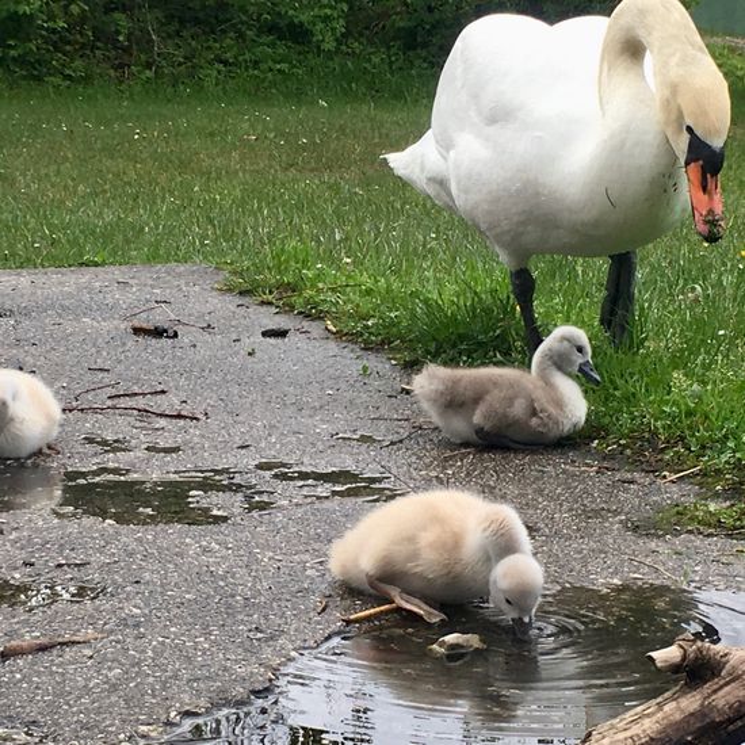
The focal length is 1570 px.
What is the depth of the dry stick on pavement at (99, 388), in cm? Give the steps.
Edge pixels: (73, 397), (119, 381)
Physical size ≈ 18.8 cm
Size in pixels = sqrt((119 - 73)^2 + (397 - 381)^2) = 49 px
Depth = focal length * physical size / size in pixels = 1570 * 18.8 / 49 = 602.4 cm
